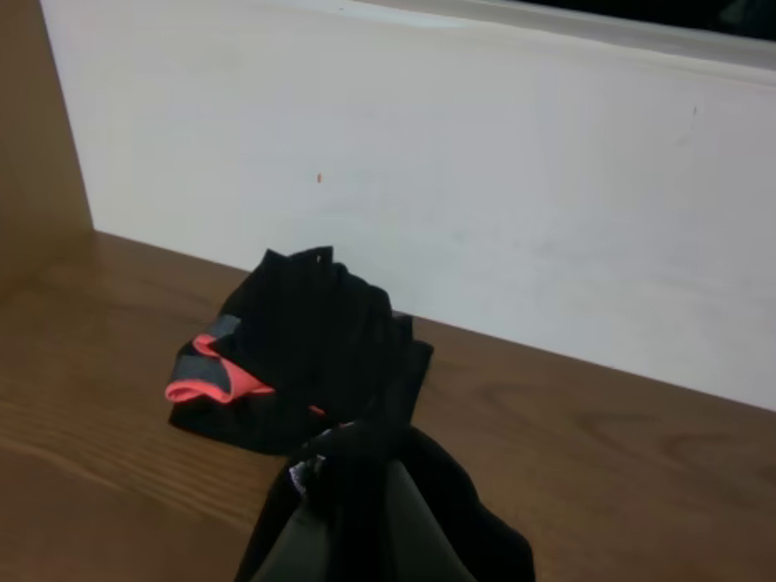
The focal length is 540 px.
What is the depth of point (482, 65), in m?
0.525
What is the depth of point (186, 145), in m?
0.681
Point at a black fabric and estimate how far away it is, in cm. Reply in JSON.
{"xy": [321, 340], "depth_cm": 52.0}
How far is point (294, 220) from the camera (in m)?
0.697
